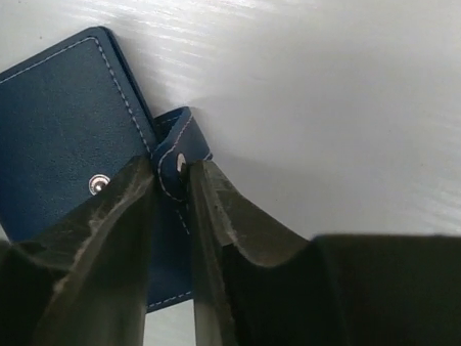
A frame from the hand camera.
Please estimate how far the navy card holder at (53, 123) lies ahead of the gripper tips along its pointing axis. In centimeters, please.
2.0
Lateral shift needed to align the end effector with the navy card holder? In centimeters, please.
left 4.3
